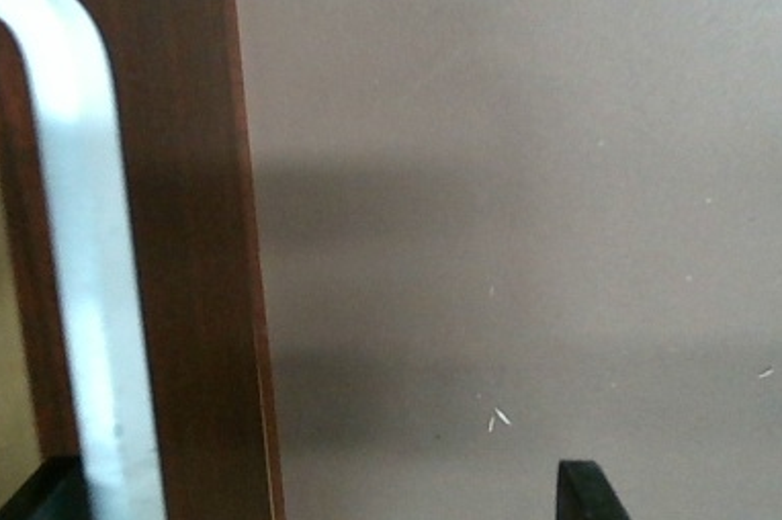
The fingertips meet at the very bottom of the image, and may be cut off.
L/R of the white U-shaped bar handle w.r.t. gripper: Left
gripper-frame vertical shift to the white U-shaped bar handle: 3.5 in up
